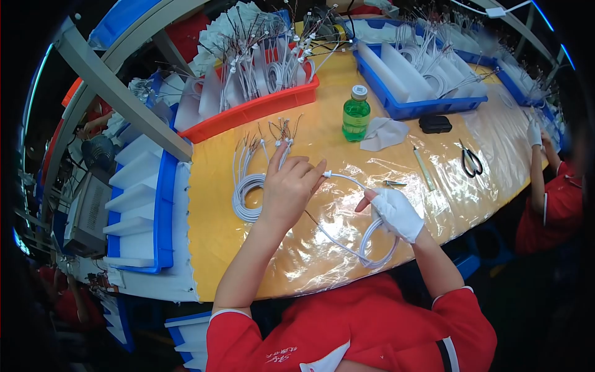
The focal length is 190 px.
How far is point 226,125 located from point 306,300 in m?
0.491

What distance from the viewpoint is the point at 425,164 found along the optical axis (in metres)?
0.403

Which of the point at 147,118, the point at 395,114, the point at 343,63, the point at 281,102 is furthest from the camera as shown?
the point at 343,63

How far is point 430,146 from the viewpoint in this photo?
415 millimetres

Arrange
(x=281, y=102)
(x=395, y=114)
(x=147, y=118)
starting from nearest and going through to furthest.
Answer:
(x=147, y=118), (x=395, y=114), (x=281, y=102)

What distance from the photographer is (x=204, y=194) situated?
1.493ft

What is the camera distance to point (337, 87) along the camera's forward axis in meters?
0.521

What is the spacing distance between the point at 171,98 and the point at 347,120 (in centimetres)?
82.3

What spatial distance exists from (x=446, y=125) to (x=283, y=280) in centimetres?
59.1

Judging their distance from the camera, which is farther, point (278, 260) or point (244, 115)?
point (244, 115)

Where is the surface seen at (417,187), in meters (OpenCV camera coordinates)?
(0.260, -0.006, 0.390)

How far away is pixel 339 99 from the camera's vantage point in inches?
19.72

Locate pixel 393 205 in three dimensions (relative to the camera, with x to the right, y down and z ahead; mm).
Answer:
(132, 23, 267)

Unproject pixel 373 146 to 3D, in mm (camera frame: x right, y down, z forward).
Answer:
(163, -104, 436)

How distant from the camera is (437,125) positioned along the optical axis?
1.387ft

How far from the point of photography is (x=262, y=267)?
0.903 ft

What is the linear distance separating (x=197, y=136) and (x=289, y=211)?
435mm

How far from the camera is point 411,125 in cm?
44.3

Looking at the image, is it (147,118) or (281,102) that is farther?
(281,102)

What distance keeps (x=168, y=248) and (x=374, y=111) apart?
687mm

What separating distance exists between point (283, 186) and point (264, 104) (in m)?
0.324

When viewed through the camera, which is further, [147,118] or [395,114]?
[395,114]

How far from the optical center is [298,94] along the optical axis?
0.466 meters
